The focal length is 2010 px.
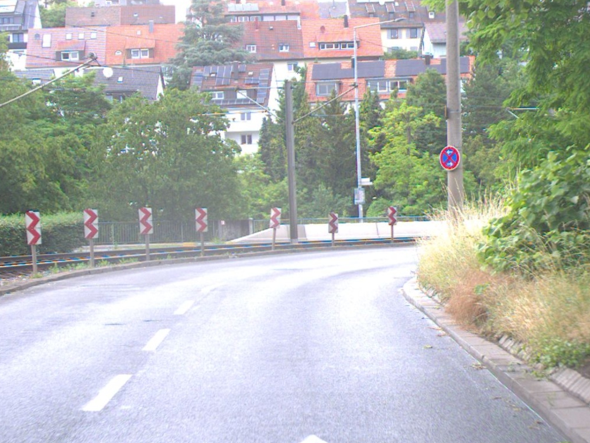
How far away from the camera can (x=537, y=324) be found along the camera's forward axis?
60.6 ft

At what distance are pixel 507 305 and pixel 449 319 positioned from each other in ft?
14.8

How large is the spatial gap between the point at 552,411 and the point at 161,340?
30.2 feet

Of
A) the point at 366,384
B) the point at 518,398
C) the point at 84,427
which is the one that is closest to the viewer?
the point at 84,427

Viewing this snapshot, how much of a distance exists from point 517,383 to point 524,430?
119 inches

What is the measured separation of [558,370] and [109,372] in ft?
14.7

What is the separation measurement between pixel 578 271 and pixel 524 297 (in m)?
0.72

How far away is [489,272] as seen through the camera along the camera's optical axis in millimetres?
23555

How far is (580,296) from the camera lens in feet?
57.1

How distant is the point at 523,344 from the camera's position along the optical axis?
1951 centimetres

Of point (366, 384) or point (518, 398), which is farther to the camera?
point (366, 384)

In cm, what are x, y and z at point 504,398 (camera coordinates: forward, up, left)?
(1617, -141, -169)

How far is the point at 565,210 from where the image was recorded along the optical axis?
20784 mm

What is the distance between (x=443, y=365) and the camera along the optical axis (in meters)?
19.3

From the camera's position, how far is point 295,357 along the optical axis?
20.3m

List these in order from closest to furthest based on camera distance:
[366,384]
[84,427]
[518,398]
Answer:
[84,427] → [518,398] → [366,384]

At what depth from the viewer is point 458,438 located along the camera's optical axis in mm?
13361

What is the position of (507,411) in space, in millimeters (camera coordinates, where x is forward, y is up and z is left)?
(15080, -1417, -1598)

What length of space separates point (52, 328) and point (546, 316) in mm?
8473

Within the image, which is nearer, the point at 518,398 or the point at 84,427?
the point at 84,427

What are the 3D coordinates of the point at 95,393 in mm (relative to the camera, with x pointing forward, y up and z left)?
(16705, -1418, 1663)

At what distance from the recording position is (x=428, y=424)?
46.9 feet
